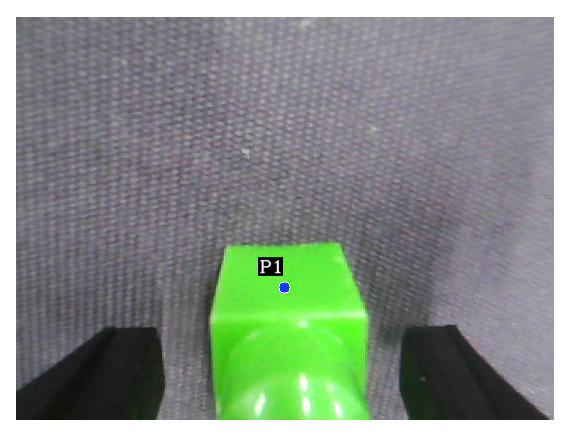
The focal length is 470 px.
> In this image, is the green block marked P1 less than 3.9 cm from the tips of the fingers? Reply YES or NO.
YES
